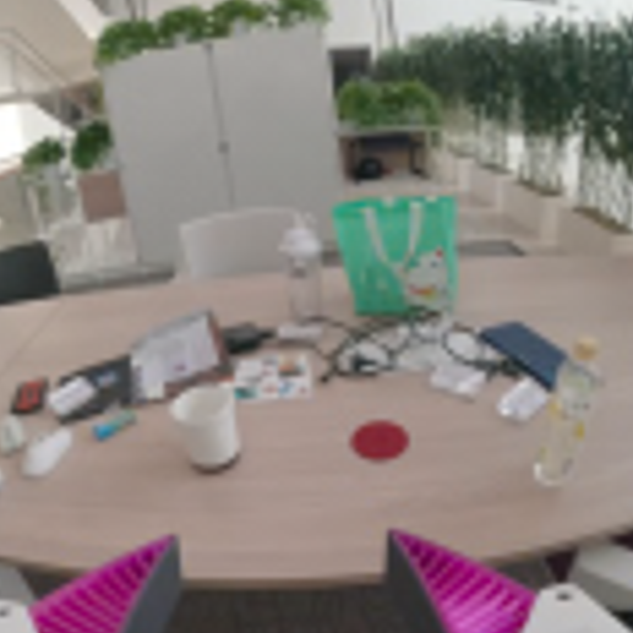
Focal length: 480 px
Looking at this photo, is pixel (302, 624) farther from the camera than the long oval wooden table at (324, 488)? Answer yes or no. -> yes
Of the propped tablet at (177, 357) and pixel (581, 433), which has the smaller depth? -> pixel (581, 433)
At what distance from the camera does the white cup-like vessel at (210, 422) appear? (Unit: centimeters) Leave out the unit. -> 64.2
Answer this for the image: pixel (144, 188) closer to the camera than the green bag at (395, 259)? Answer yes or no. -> no
